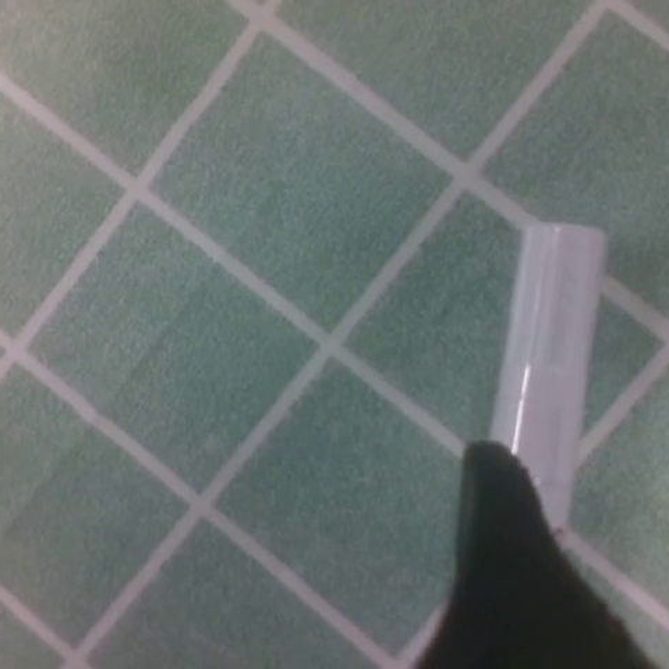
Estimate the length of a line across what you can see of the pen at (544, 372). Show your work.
Actual span ~ 1.5 cm
Edges: (502, 366), (587, 379)
Span in the image = sqrt((587 - 502)**2 + (379 - 366)**2) = 86 px
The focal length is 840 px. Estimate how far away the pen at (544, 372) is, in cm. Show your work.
Distance = focal length * actual span / span in the image = 840 * 1.5 / 86 = 14.7 cm
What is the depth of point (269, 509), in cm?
16.5
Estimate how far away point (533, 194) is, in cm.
15.9
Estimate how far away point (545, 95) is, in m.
0.16
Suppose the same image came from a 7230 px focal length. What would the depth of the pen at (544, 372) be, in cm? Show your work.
Distance = focal length * actual span / span in the image = 7230 * 1.5 / 86 = 126.1 cm
